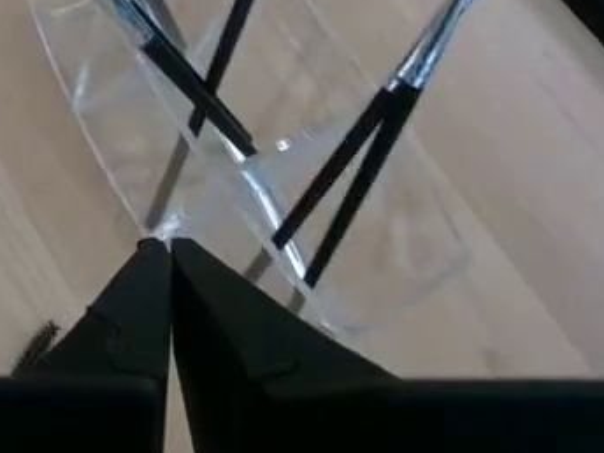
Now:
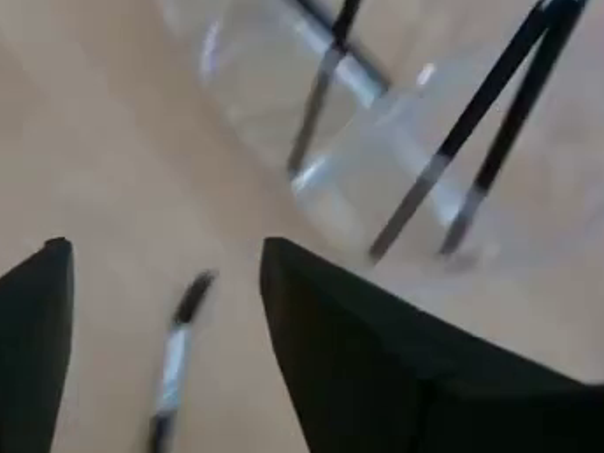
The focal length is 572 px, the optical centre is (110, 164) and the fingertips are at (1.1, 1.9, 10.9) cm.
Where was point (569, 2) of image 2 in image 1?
[408, 90]
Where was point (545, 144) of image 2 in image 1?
[385, 215]
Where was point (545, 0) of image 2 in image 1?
[391, 82]
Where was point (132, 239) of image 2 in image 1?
out of view
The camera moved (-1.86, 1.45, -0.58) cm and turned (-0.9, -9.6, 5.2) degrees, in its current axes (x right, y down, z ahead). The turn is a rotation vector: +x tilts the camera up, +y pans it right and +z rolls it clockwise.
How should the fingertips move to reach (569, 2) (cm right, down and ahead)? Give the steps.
Match in image 1: (408, 90)
Lens distortion: small, but the point shifts too little to triangulate reliably
Estimated depth ~ 16.3 cm
Right of the camera ~ 13.3 cm
Down from the camera ~ -4.7 cm
From the fingertips = (right, down, depth) - fingertips = (13.3, -4.7, 16.3) - (1.1, 1.9, 10.9) = (12.2, -6.6, 5.4) cm
Between the fingers? no
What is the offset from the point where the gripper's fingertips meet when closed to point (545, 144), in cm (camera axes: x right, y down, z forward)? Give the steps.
Match in image 1: (385, 215)
Lens distortion: small
With the camera's turn undone = (385, 215) rotated by (0.9, 9.6, -5.2) degrees = (518, 178)
Shift in y = 178 - 144 = 34 px
Pixels from centre = 178 - 164 = 14 px
Depth = (focal length * move down - pixels from centre * move ahead) / shift = (572 * 1.45 - 14 * (-0.58)) / 34 = (829.4 - (-8.12)) / 34 = 837.52 / 34 = 24.6 cm
Right of the camera ~ 18.9 cm
Down from the camera ~ -0.9 cm
From the fingertips = (right, down, depth) - fingertips = (18.9, -0.9, 24.6) - (1.1, 1.9, 10.9) = (17.8, -2.8, 13.7) cm
Between the fingers? no
